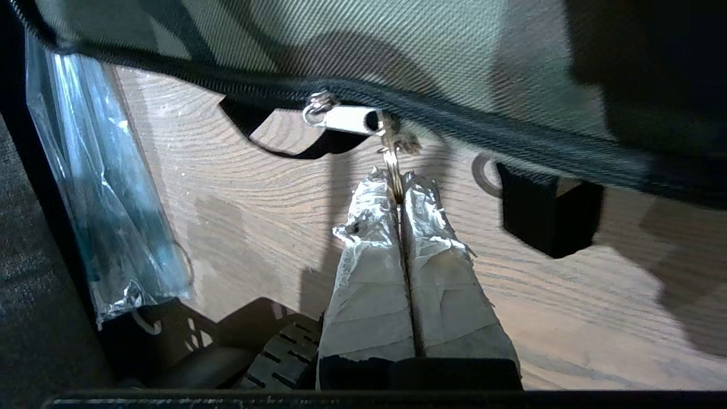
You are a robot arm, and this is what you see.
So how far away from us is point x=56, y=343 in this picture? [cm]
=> 55.4 centimetres.
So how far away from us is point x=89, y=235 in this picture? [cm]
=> 50.1 centimetres.
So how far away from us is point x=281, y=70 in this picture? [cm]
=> 12.4 centimetres.
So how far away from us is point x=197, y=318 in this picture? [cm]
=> 61.7 centimetres.
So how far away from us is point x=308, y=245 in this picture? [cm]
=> 39.8 centimetres.
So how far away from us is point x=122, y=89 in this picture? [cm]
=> 46.6 centimetres.
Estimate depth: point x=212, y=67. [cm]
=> 13.8 centimetres.
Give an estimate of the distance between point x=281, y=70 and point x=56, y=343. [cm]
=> 67.0 centimetres.
